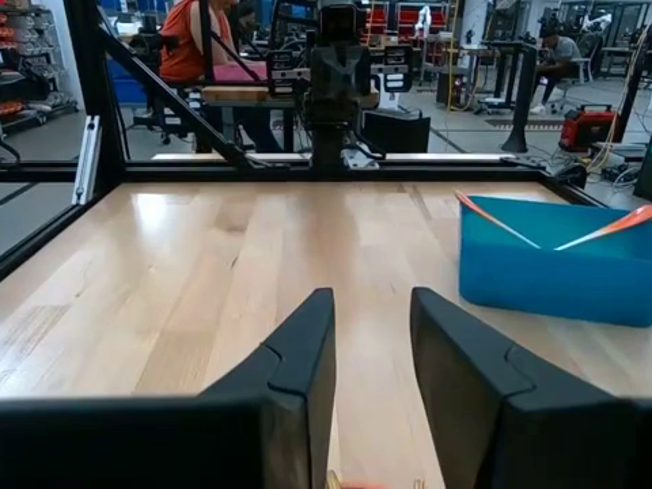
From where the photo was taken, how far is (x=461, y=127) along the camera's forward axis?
4.666 m

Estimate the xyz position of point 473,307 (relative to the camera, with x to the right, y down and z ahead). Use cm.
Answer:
(13.8, 5.9, 41.5)

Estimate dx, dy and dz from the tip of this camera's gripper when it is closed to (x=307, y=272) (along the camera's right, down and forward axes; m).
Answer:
(-0.031, 0.011, 0.362)

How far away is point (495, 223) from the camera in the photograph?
0.464 metres

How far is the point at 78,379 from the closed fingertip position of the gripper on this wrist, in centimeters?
29.9

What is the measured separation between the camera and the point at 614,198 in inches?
125.06

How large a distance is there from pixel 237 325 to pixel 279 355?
32.4cm

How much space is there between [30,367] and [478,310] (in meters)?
0.375

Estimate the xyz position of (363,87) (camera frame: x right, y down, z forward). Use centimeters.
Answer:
(4.6, -19.4, 54.8)

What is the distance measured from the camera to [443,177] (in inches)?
29.96

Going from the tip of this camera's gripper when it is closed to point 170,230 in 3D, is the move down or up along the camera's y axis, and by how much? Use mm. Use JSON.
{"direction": "up", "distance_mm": 37}

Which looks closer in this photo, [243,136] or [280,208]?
[280,208]

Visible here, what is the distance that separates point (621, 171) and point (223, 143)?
3754mm

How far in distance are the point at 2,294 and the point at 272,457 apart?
499 mm

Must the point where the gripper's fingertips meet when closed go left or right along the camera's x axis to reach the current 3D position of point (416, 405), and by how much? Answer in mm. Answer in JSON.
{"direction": "right", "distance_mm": 51}

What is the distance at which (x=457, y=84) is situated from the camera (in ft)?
16.773

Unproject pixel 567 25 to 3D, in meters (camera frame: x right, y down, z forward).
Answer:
(2.522, -2.296, 4.587)

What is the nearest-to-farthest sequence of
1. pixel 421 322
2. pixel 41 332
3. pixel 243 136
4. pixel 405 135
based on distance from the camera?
pixel 421 322 → pixel 41 332 → pixel 243 136 → pixel 405 135

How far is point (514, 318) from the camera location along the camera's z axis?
1.310ft

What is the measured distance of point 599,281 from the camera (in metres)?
0.373

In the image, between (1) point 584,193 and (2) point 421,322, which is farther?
(1) point 584,193

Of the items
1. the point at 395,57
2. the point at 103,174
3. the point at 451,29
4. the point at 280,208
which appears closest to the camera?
the point at 395,57

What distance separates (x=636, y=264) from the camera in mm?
359

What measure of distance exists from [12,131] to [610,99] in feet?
20.933

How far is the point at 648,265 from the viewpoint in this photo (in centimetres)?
35.7

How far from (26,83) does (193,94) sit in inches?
50.65

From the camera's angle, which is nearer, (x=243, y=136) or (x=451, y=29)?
(x=243, y=136)
